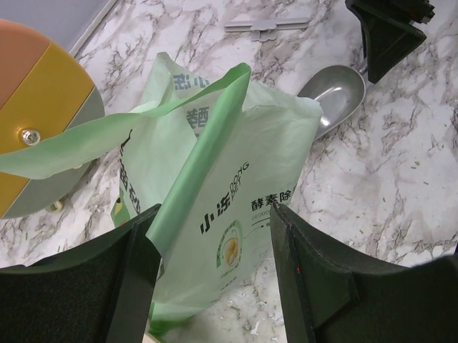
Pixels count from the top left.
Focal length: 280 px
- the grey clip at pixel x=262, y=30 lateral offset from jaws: right by 6.6 cm
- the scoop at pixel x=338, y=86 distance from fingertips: 34.1 cm
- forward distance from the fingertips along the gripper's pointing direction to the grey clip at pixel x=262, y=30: 42.8 cm
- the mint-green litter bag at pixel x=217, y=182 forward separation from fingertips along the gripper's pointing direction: 3.0 cm
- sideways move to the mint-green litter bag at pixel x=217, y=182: left by 0.2 cm
